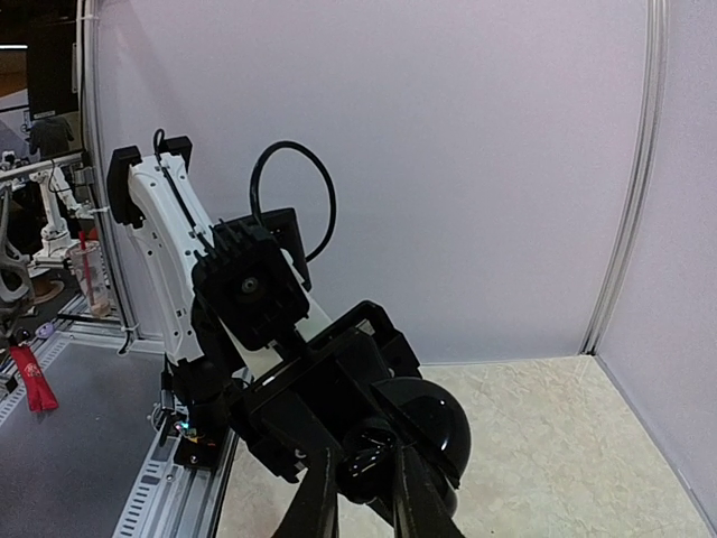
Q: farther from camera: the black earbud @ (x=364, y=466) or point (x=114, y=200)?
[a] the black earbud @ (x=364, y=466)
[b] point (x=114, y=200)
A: [b] point (x=114, y=200)
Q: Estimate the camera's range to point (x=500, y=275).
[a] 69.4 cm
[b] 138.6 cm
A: [a] 69.4 cm
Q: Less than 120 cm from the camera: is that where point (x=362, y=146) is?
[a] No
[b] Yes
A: [b] Yes
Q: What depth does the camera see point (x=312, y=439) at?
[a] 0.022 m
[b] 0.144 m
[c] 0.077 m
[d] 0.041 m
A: [b] 0.144 m
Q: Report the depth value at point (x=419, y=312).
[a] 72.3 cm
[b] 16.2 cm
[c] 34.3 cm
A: [a] 72.3 cm
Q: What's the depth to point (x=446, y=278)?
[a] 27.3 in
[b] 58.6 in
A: [a] 27.3 in
